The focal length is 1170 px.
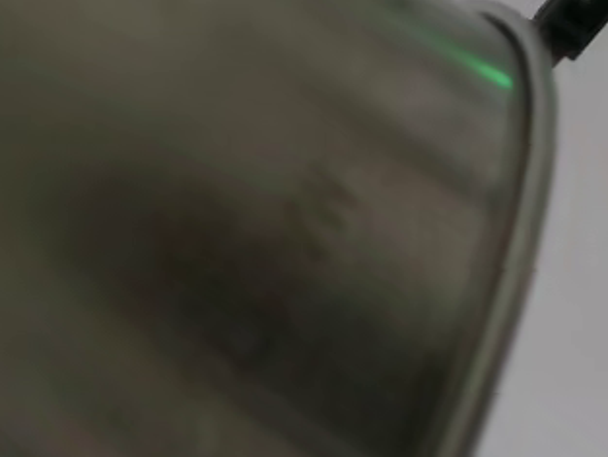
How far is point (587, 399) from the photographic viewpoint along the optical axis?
2.172 feet

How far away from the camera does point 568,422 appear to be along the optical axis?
65.6 centimetres

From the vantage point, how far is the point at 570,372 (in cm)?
66.6

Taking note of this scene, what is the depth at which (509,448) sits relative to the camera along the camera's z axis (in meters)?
0.648

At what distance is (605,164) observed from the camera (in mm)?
711

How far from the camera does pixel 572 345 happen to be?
0.671 meters
